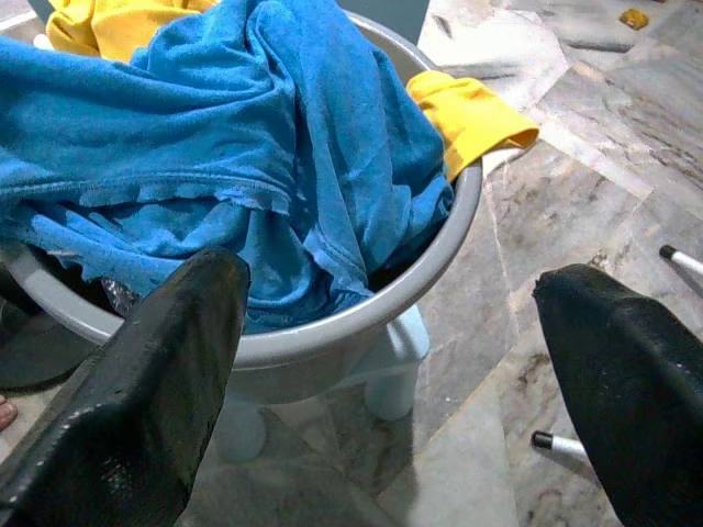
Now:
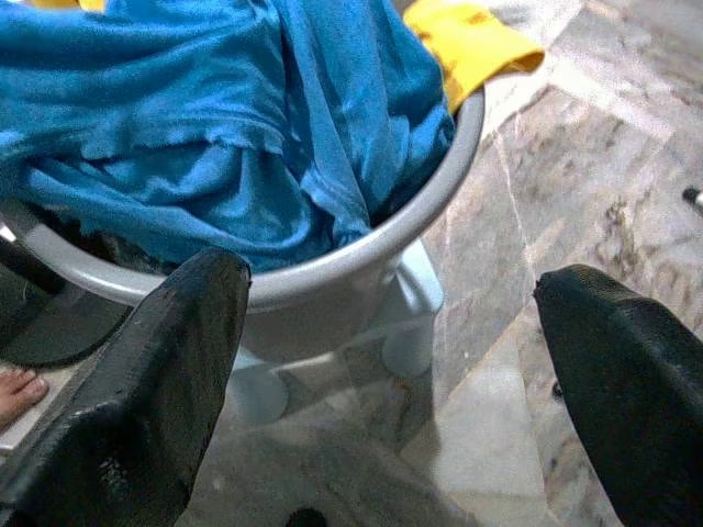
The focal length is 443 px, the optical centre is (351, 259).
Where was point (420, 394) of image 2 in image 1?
[400, 438]
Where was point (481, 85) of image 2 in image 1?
[480, 157]
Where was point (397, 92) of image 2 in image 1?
[400, 161]
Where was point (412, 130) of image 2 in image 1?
[413, 198]
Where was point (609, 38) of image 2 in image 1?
[593, 99]
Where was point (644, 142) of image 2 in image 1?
[624, 198]
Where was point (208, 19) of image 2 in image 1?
[227, 86]
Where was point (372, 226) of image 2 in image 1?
[372, 290]
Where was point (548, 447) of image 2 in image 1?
[525, 499]
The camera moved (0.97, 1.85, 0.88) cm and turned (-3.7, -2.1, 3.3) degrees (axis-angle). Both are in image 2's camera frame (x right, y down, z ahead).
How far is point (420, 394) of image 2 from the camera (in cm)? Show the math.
In image 1: (400, 438)
Lens distortion: small
Corrected for the turn = (400, 438) rotated by (3.7, 2.1, -3.3) degrees = (424, 403)
Parallax in y = 403 - 394 = 9 px, too small to triangulate
Depth by eye ≈ 78.5 cm
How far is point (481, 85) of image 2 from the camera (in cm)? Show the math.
In image 1: (480, 157)
Lens distortion: small
Corrected for the turn = (480, 157) rotated by (3.7, 2.1, -3.3) degrees = (493, 117)
Parallax in y = 117 - 85 = 32 px
Pixels from centre = 117 - 259 = -142 px
Depth = (focal length * move down - pixels from centre * move ahead) / parallax = (443 * 1.85 - (-142) * 0.88) / 32 = (819.55 - (-124.96)) / 32 = 944.51 / 32 = 29.5 cm
